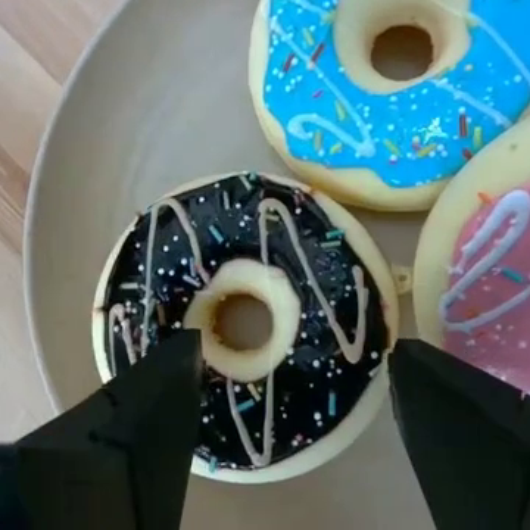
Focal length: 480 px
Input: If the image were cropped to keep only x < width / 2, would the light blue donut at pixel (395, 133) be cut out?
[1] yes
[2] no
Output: 1
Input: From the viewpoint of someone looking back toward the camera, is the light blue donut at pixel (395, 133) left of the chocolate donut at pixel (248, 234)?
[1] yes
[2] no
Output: 1
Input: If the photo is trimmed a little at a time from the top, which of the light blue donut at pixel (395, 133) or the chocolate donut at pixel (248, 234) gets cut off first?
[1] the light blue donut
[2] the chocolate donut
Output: 1
